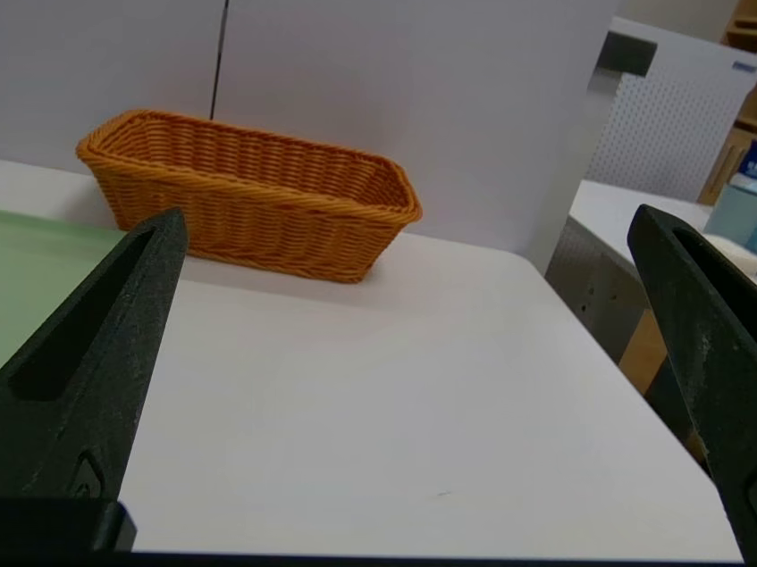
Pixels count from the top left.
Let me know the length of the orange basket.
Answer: About 25.1 cm
